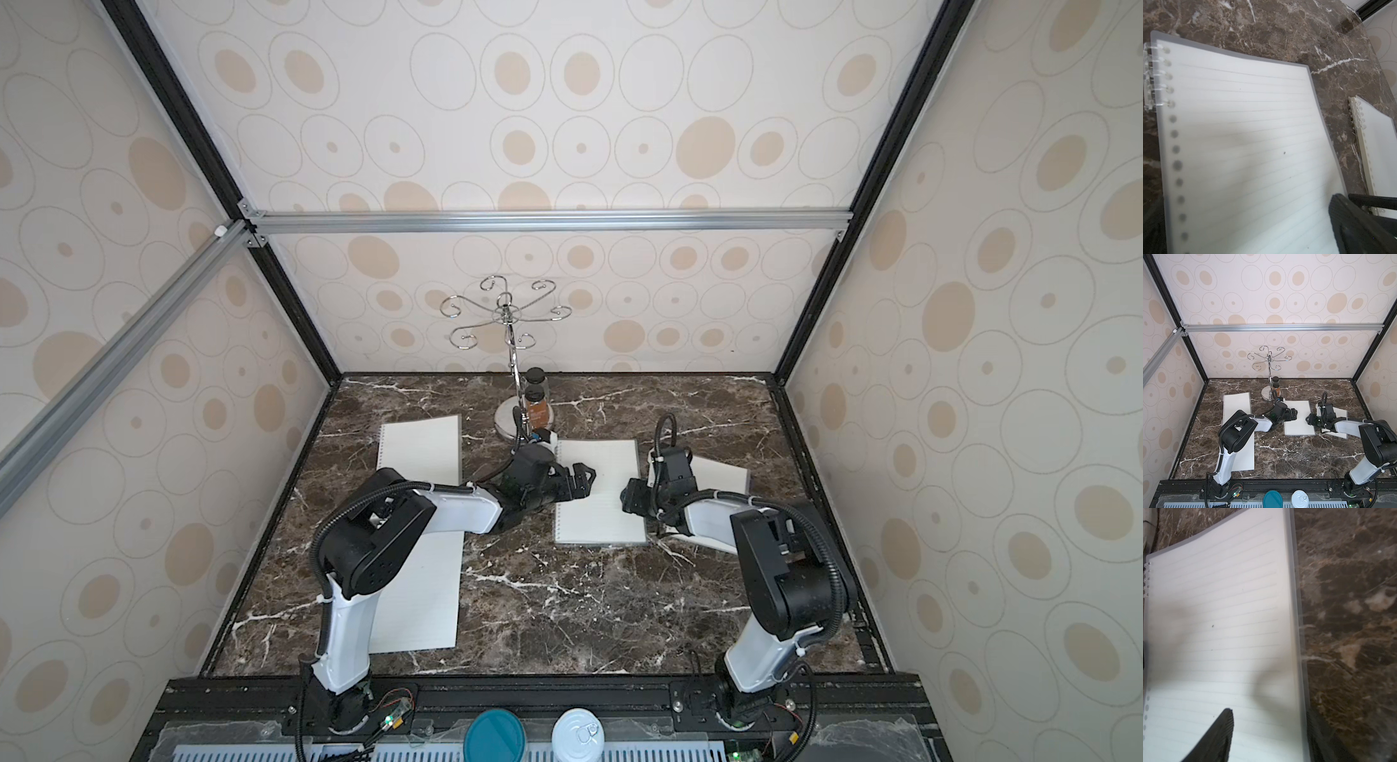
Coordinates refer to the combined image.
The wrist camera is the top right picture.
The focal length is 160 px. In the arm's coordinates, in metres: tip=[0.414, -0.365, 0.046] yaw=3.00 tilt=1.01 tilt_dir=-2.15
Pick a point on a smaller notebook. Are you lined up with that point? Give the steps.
Smaller notebook: at (1381, 147)
Going straight down, the gripper lands at: (1227, 200)
Offset right in the image ≈ 0.275 m
Offset up in the image ≈ 0.062 m
Image right, in the arm's axes = (cos(yaw), sin(yaw)) = (cos(3.00), sin(3.00)) = (-0.990, 0.141)
Image up, in the arm's axes = (-sin(yaw), cos(yaw)) = (-0.141, -0.990)
Move = offset right × image right + offset up × image up = 0.275 × (-0.990, 0.141) + 0.062 × (-0.141, -0.990) = (-0.281, -0.023) m
Target = tip + move = (0.414, -0.365) + (-0.281, -0.023) = (0.133, -0.388) m
Distance to move = √((-0.281)² + (-0.023)²) = 0.282 m
Lined up (within 0.02 m)? 0.282 ≥ 0.02, so no
